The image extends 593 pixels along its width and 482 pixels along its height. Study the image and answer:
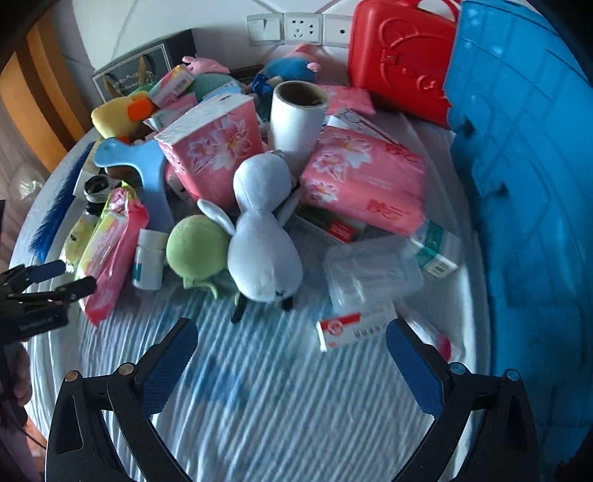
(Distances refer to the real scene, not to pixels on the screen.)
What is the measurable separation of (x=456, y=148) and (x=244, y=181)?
1.133 ft

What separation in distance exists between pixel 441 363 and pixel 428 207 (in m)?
0.24

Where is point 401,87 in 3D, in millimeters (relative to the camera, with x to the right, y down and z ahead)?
(191, -292, 298)

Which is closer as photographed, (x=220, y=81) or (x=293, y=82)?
(x=293, y=82)

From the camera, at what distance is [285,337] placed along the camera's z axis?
0.20 meters

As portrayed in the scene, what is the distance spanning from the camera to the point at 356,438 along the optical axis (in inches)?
6.10

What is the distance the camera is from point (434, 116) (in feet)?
1.07

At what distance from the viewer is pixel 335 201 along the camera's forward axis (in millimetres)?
209

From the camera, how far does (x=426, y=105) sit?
1.025 feet

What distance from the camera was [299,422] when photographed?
0.17 m

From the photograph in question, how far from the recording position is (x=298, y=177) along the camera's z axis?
22.3 centimetres

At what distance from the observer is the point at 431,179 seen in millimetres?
275

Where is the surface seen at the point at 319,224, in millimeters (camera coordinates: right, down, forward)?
(27, -28, 237)

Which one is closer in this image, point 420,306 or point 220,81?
point 420,306

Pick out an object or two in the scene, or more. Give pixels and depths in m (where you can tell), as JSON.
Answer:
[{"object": "white plush toy", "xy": [262, 237], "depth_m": 0.188}, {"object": "blue plastic bin", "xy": [526, 204]}, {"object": "red-and-white small box", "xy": [355, 328], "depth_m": 0.192}, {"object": "paper roll", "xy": [296, 118], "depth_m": 0.159}, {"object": "cloth", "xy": [259, 389], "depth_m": 0.182}, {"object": "green plush", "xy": [196, 248], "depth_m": 0.196}]

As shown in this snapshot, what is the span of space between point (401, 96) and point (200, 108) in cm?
34.9

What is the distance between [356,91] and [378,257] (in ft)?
0.95
